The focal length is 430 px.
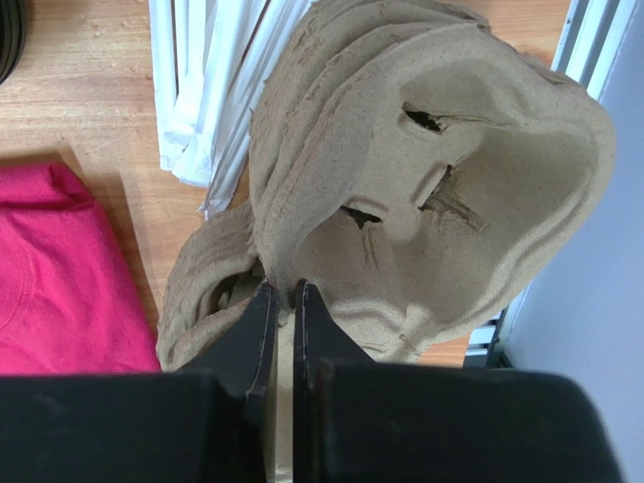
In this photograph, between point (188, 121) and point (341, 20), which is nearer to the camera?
point (341, 20)

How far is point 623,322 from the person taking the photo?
11.69 inches

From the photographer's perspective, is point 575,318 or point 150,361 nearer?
point 150,361

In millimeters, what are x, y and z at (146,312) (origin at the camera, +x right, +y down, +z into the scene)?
(-126, 51, 300)

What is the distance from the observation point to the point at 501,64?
0.13 m

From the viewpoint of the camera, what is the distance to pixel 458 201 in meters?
0.19

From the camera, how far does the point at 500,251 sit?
166 millimetres

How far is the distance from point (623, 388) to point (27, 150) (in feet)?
1.30

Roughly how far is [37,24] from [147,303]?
0.18m

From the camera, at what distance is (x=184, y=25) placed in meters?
0.19

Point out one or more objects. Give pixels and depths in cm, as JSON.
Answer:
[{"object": "brown moulded-pulp cup carrier", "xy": [424, 181], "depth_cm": 20.0}]

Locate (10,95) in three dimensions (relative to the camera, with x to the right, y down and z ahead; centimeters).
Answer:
(-15.8, -7.4, 20.4)

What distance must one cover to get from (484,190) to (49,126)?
217 mm

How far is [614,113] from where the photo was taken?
286 millimetres

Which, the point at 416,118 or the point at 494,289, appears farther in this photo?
the point at 416,118

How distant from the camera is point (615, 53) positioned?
27.6 centimetres

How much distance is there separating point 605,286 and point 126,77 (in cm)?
32.6

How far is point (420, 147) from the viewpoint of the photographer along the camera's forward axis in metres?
0.19
